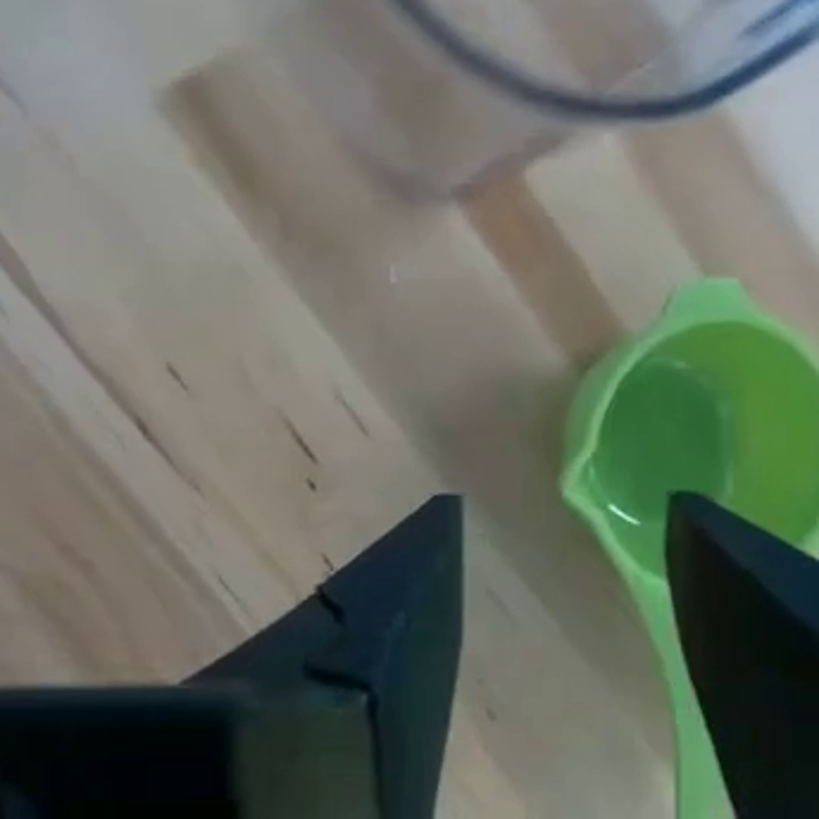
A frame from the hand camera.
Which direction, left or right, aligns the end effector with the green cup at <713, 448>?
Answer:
Right
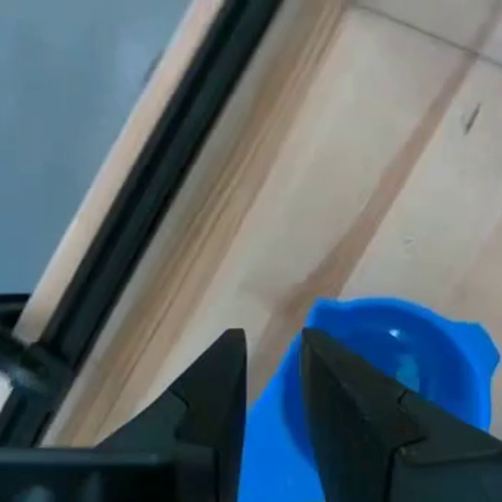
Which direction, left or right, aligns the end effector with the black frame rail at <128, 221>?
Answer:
Left
